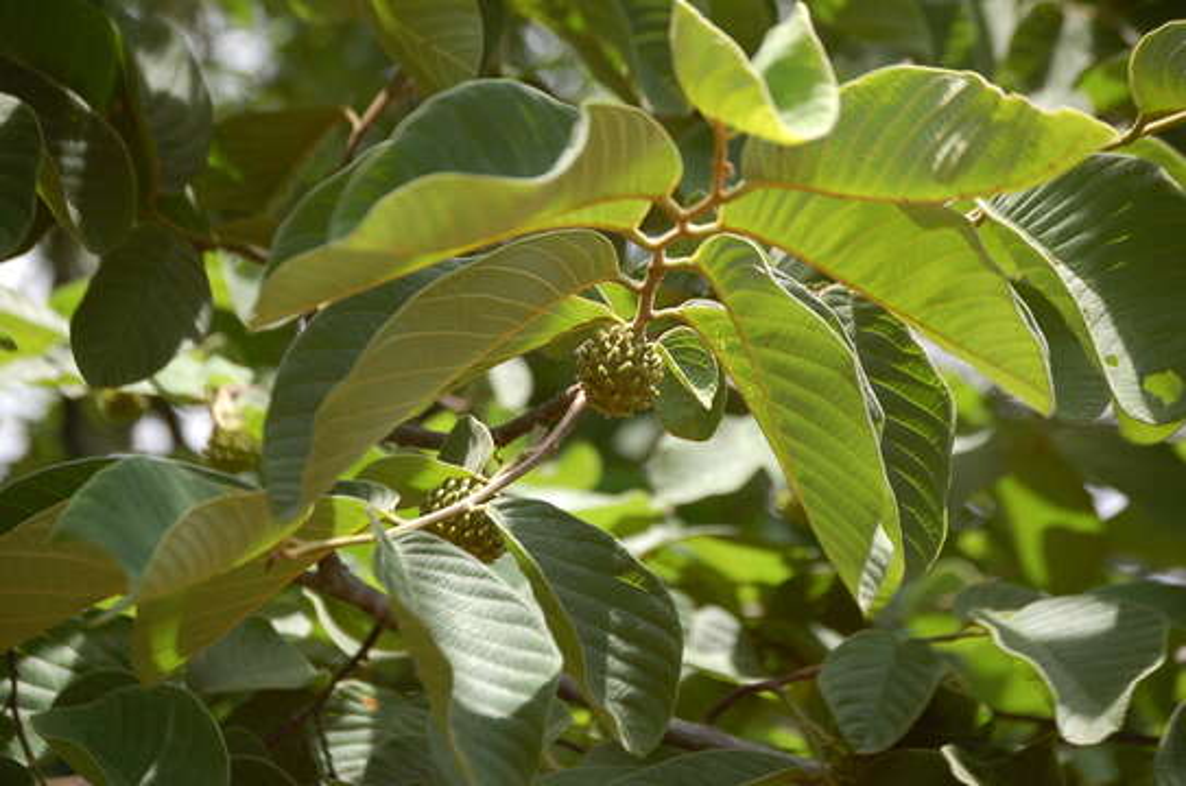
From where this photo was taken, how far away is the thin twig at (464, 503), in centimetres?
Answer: Maybe 74.3 cm.
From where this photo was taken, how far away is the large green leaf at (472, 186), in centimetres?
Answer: Maybe 58.6 cm.
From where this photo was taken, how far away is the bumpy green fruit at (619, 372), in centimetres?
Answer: Maybe 74.9 cm.
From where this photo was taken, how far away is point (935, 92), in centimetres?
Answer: Maybe 63.8 cm.
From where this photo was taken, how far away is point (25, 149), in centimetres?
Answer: Maybe 83.5 cm.
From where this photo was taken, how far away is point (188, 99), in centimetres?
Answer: Maybe 98.7 cm.
